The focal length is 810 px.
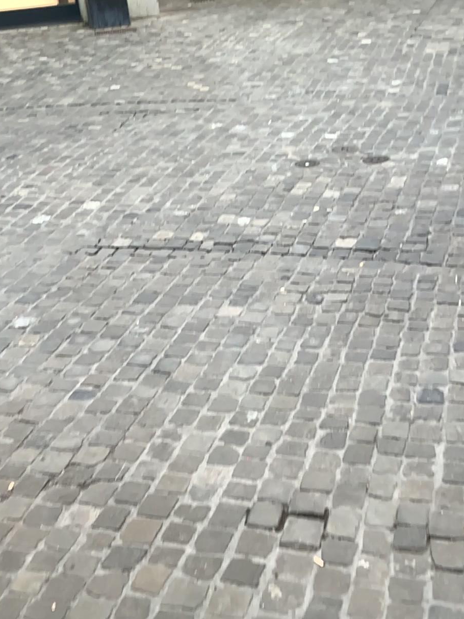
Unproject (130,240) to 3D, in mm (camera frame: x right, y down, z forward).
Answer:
(-527, -358, 4244)

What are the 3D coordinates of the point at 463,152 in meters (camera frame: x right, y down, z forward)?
(1.41, -0.95, 4.84)

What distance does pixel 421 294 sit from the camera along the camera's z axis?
340 centimetres

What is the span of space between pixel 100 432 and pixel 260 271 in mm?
1336

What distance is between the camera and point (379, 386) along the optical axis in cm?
279

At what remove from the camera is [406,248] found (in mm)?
3840

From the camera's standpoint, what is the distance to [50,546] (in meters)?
2.24

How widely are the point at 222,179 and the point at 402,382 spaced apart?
8.00 feet

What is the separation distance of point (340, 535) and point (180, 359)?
1136 mm

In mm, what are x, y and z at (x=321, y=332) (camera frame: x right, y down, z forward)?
(354, 91, 3177)

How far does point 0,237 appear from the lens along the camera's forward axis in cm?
451

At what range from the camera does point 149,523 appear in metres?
2.28

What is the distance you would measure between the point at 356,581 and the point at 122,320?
1.73 m

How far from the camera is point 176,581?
2.08 meters

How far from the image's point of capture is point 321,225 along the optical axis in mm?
4174

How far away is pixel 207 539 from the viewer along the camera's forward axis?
2205mm
